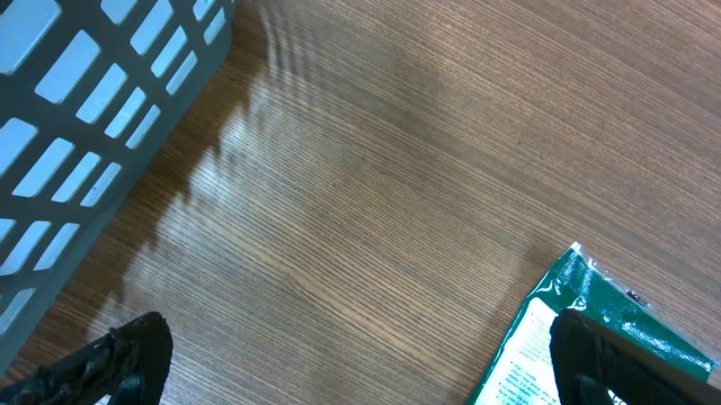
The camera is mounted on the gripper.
- Is the green packet near (577, 286) within a radius of 300 mm around the gripper fingertips? Answer in JSON.
- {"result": true}
